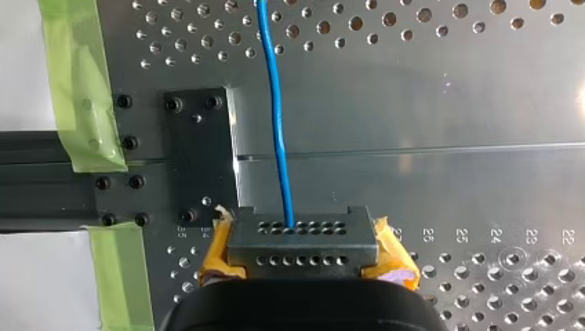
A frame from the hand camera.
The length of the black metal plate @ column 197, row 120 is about 97 mm.
